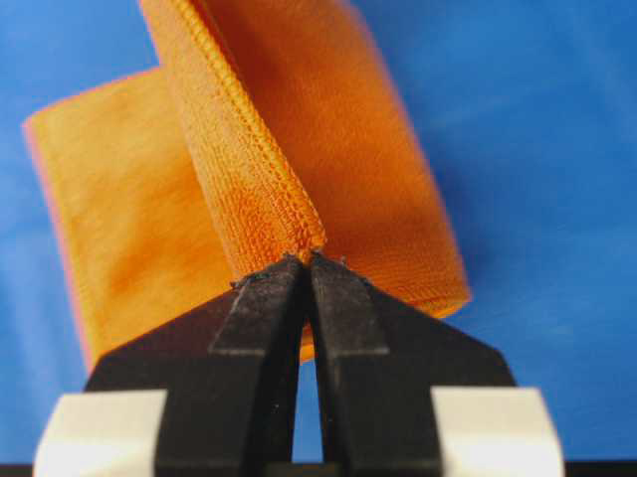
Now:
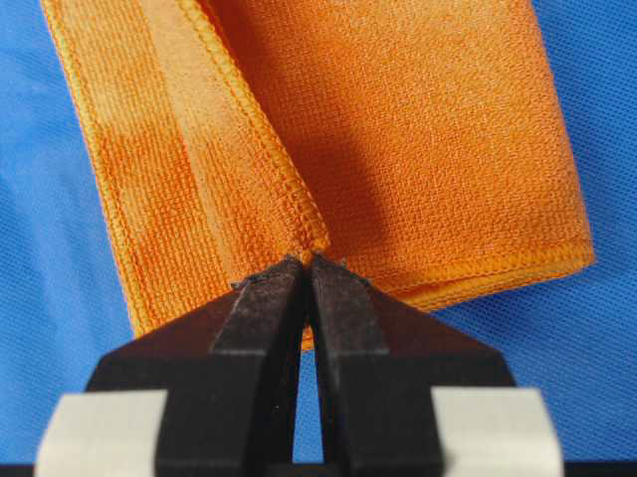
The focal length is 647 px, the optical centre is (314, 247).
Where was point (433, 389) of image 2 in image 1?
on the gripper
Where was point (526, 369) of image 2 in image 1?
hidden
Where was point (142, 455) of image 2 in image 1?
on the gripper
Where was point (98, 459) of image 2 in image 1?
on the gripper
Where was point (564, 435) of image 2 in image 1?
hidden
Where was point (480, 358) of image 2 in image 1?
on the gripper
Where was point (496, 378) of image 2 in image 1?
on the gripper
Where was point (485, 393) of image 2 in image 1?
on the gripper
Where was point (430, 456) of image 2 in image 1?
on the gripper
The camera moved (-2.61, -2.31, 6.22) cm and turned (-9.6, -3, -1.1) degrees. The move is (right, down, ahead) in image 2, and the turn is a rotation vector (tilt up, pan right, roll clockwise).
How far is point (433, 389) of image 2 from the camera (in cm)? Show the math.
Same point in image 1: it moves with the camera, so can't triangulate
Estimated depth ≈ 7.9 cm
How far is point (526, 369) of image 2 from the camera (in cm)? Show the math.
Same point in image 1: hidden, so can't triangulate
Estimated depth ≈ 19.8 cm
